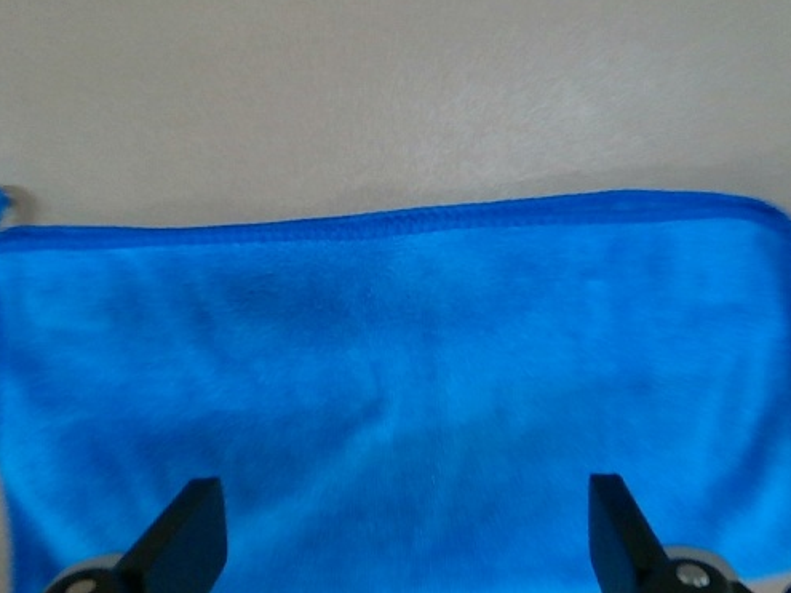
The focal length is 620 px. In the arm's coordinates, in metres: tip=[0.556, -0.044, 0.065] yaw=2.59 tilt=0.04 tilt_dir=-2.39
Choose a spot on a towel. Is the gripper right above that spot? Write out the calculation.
Towel: at (397, 397)
Going straight down, the gripper lands at: (415, 413)
Error right in the image ≈ -0.006 m
Error up in the image ≈ 0.007 m
Image right, in the arm's axes = (cos(yaw), sin(yaw)) = (cos(2.59), sin(2.59)) = (-0.852, 0.524)
Image up, in the arm's axes = (-sin(yaw), cos(yaw)) = (-0.524, -0.852)
Move = error right × image right + error up × image up = -0.006 × (-0.852, 0.524) + 0.007 × (-0.524, -0.852) = (0.001, -0.009) m
New position = tip + move = (0.556, -0.044) + (0.001, -0.009) = (0.557, -0.053) m
Distance to move = √(0.001² + (-0.009)²) = 0.009 m
Lined up (within 0.02 m)? 0.009 < 0.02, so yes
